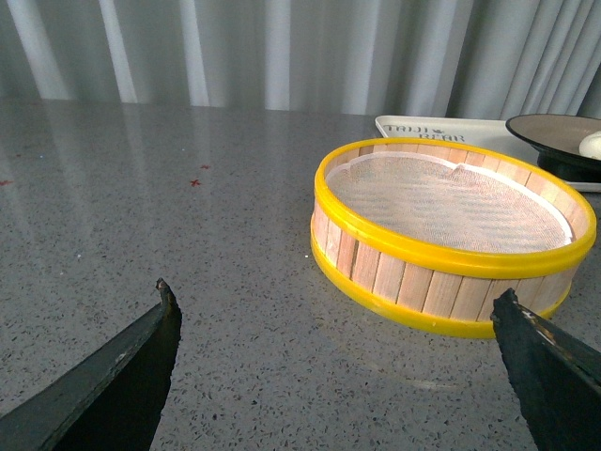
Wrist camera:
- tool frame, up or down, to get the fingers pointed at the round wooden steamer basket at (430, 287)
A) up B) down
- B
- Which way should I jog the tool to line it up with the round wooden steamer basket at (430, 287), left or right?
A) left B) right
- B
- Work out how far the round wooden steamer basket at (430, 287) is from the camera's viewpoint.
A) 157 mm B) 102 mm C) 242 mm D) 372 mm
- C
